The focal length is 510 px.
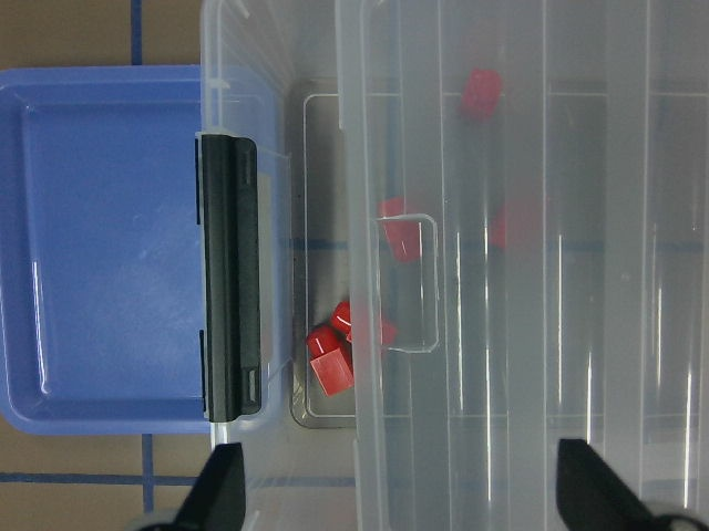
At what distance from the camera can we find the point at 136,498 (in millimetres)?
498

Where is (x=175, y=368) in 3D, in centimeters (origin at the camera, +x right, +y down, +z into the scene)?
(-17.4, 9.9, 48.4)

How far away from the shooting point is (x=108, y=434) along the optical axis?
1.540ft

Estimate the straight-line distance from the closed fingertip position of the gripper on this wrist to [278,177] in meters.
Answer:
0.320

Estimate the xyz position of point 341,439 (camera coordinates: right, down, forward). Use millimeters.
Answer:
(-17, 166, 484)

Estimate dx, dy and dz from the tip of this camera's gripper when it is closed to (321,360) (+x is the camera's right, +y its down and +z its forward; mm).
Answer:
(-45, 26, 293)

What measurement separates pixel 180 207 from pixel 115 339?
0.139 m

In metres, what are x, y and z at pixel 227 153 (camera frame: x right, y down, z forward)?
(-0.070, -0.059, 0.273)

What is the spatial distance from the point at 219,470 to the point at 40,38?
49.1cm

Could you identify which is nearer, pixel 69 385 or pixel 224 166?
pixel 224 166

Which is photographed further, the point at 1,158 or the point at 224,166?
the point at 1,158

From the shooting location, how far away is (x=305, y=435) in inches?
19.08

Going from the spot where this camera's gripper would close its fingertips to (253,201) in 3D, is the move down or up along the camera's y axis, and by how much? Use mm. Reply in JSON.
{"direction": "up", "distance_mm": 92}

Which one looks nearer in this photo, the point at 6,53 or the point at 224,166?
the point at 224,166

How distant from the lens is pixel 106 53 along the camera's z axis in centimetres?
46.2

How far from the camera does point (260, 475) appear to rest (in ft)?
1.225

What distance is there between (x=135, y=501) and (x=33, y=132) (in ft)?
1.194

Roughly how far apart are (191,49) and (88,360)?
0.305 m

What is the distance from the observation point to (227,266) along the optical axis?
269 mm

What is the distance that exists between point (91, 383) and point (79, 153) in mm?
216

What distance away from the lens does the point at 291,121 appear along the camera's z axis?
0.466m

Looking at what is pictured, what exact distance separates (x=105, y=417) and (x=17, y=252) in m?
0.173

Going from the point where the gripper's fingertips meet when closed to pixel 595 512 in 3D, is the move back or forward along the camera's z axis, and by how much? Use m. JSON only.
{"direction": "back", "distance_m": 0.039}

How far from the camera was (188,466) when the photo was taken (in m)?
0.492

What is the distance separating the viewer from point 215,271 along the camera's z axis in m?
0.266
